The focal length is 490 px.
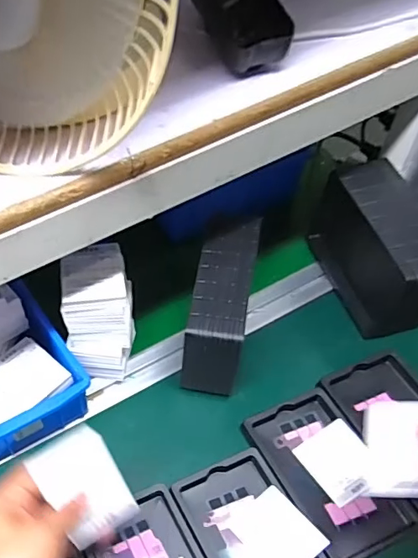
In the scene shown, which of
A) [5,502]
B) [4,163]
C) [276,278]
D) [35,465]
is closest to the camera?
[5,502]

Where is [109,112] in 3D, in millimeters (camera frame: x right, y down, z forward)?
(-70, -102, 368)

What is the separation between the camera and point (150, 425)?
0.50 metres

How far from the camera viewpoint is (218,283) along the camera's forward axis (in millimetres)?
488

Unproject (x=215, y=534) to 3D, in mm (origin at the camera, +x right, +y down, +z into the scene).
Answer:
(9, 230, 410)

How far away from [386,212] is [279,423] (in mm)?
234

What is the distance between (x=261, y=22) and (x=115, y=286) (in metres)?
0.22

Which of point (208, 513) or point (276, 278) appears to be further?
point (276, 278)

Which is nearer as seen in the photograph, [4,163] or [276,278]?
[4,163]

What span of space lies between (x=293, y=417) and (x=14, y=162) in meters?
0.34

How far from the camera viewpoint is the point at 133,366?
1.724 feet

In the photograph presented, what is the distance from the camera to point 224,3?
1.496 ft

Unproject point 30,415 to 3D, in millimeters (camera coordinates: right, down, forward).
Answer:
(-161, 122, 416)

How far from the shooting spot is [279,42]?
43.5 centimetres

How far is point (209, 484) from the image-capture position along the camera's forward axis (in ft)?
1.45

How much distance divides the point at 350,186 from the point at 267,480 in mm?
316

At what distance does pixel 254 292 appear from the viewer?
2.041 ft

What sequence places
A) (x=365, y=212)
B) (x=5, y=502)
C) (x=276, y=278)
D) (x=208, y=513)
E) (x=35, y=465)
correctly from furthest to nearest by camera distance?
(x=276, y=278) → (x=365, y=212) → (x=208, y=513) → (x=35, y=465) → (x=5, y=502)

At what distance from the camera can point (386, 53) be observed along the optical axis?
0.48m

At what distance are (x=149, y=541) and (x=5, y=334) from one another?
0.25 m

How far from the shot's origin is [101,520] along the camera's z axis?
0.32m

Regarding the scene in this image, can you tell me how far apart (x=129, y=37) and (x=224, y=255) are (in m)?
0.21
